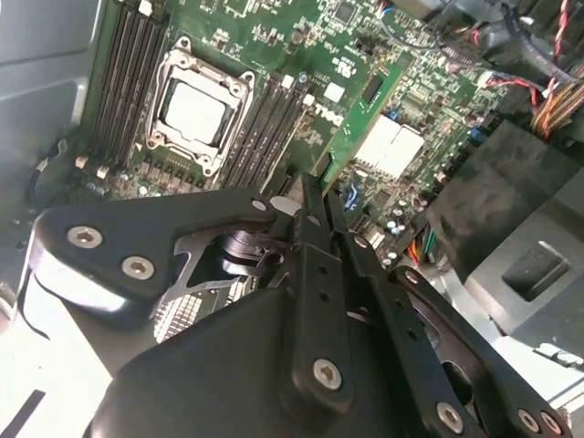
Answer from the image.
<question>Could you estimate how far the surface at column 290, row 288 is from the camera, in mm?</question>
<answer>Seen from the camera, the surface at column 290, row 288 lies at a depth of 90 millimetres.</answer>
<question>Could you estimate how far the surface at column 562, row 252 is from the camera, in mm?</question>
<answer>Seen from the camera, the surface at column 562, row 252 lies at a depth of 195 millimetres.</answer>
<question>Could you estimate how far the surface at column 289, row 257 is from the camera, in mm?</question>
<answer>Seen from the camera, the surface at column 289, row 257 lies at a depth of 104 millimetres.</answer>
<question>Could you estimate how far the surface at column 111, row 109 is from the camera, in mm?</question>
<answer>Seen from the camera, the surface at column 111, row 109 lies at a depth of 312 millimetres.</answer>
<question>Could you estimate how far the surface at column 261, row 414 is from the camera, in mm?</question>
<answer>Seen from the camera, the surface at column 261, row 414 lies at a depth of 61 millimetres.</answer>
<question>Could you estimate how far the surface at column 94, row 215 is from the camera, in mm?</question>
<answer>Seen from the camera, the surface at column 94, row 215 lies at a depth of 81 millimetres.</answer>
